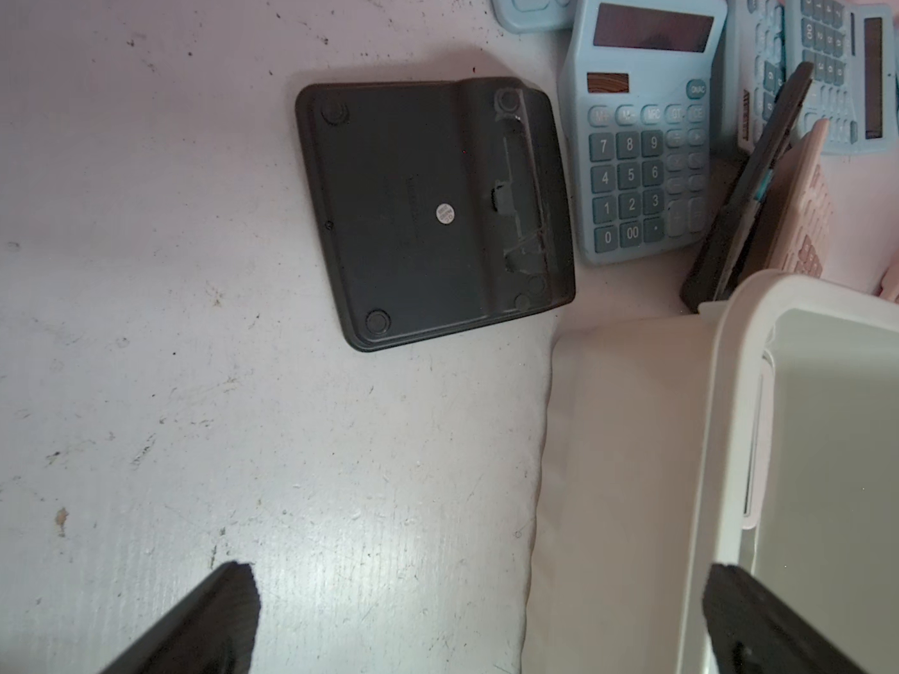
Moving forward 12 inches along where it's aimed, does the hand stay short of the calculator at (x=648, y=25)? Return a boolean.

False

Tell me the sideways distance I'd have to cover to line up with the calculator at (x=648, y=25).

Right 3.4 inches.

